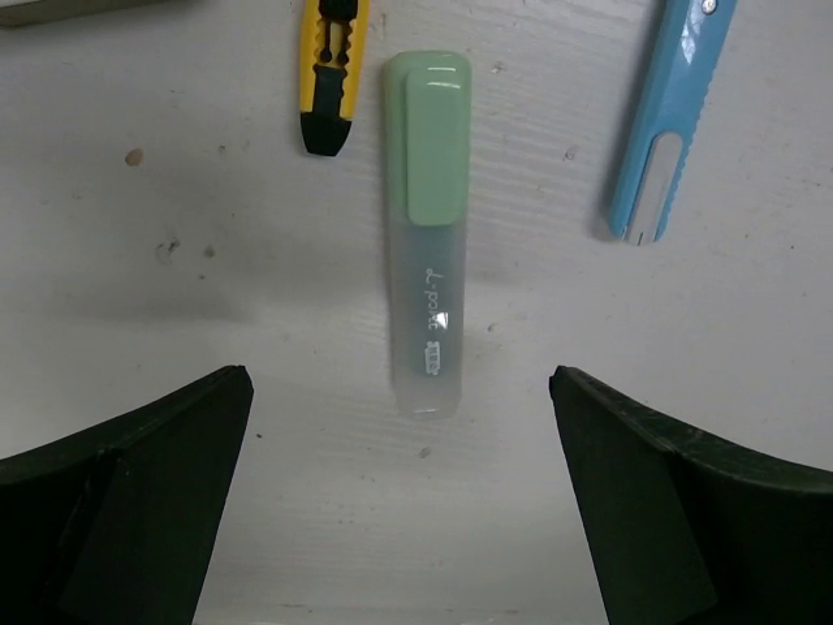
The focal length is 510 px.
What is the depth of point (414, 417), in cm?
19.6
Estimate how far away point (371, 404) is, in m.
0.191
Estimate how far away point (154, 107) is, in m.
0.137
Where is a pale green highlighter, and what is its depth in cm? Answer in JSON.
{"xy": [426, 235], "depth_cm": 15.0}
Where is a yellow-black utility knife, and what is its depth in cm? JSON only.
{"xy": [332, 72], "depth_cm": 13.2}
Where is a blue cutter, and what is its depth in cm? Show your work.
Pixel: (667, 117)
Edge pixels: (635, 106), (696, 126)
Size in the image = √((696 - 635)² + (126 - 106)²) = 64 px
Real size ≈ 1.9 cm
Distance from the camera = focal length × real size / size in the image = 510 × 1.9 / 64 = 15.1 cm
